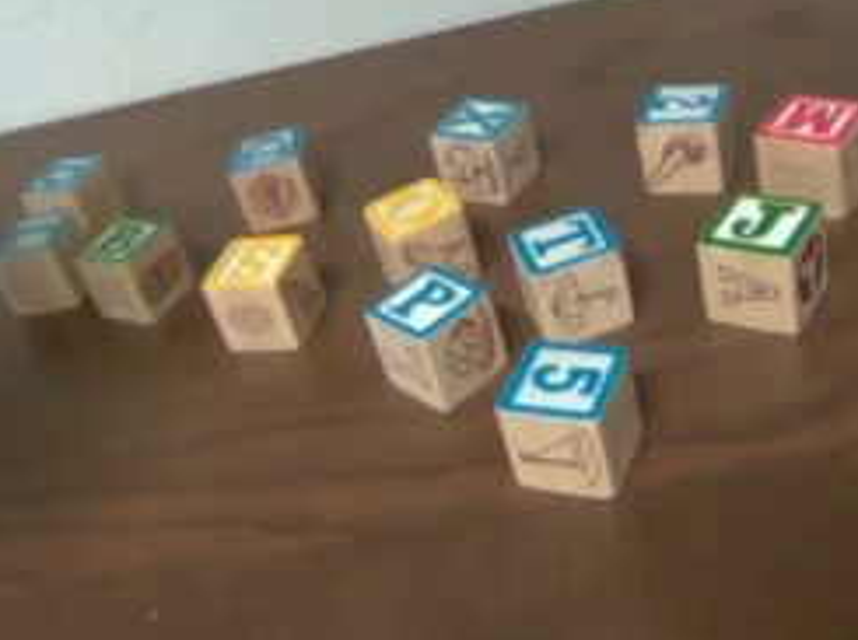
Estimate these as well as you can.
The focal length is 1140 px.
To nest the red-rimmed cube at 814,138 onto the block at 565,400, which horizontal direction must the red-rimmed cube at 814,138 move as the camera sees it: right or left?
Answer:
left
Tap the block at 565,400 on its left side, camera view. Does the block at 565,400 end up farther or closer, relative to the red-rimmed cube at 814,138?
Answer:
closer
